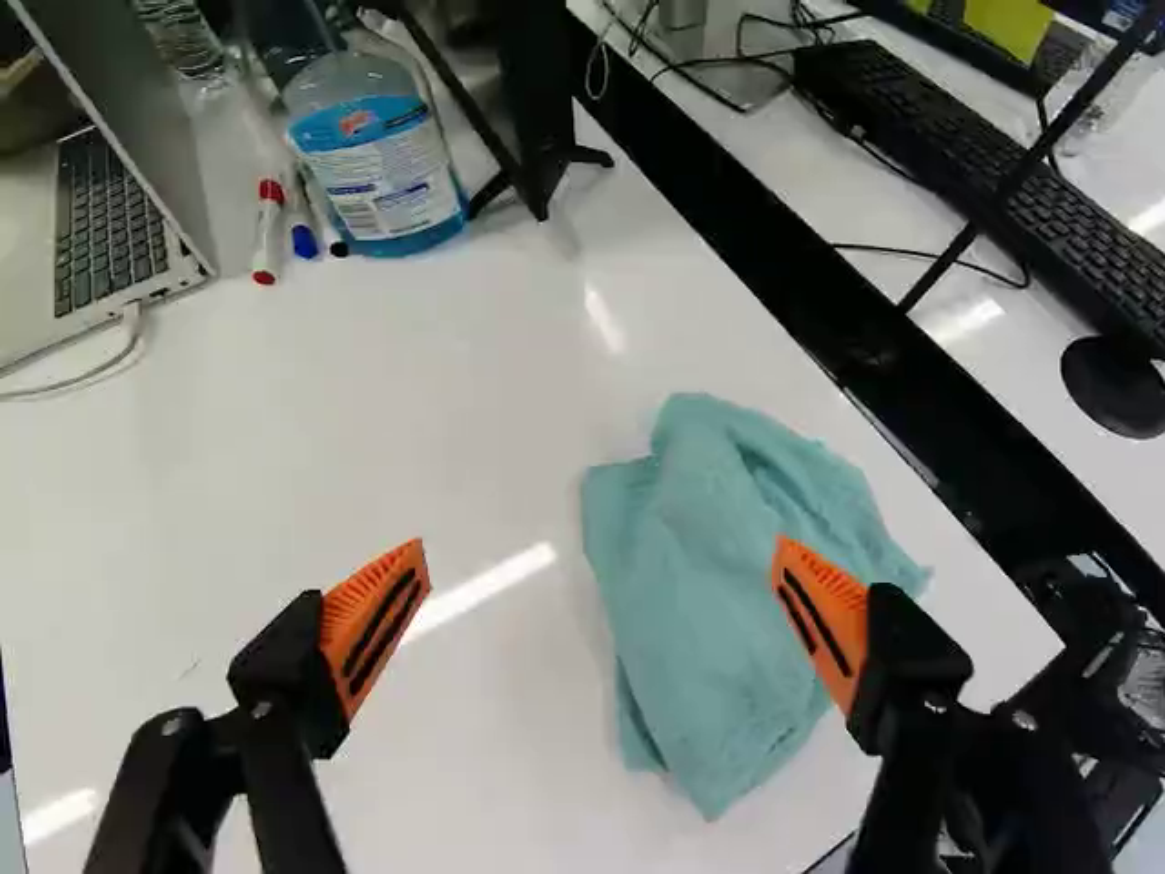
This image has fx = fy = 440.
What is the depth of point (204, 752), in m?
0.100
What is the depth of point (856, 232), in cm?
38.0
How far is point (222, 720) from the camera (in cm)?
10.4
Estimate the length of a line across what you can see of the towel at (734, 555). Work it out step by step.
Real size: about 20.0 cm
Opposite edges: (616, 707), (822, 444)
Size in the image = sqrt((822 - 616)^2 + (707 - 444)^2) = 334 px
